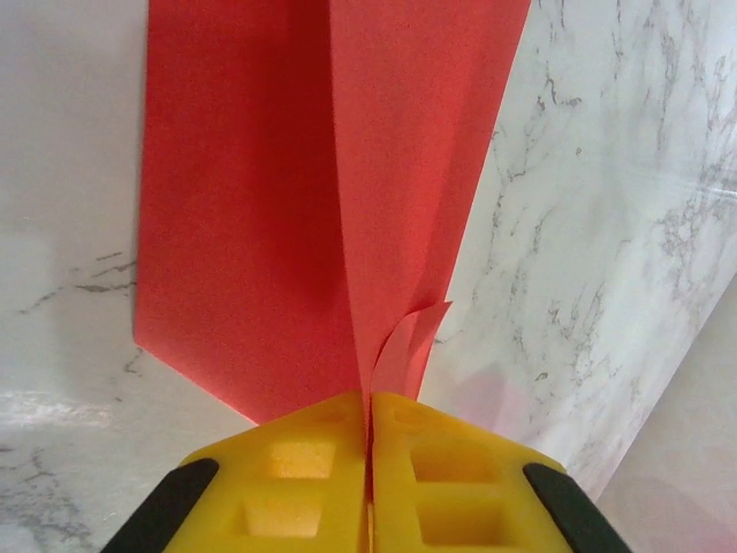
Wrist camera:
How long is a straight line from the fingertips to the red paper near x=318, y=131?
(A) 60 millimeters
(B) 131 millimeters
A
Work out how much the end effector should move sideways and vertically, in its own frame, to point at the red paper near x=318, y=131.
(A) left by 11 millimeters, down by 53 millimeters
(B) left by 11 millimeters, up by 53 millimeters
B
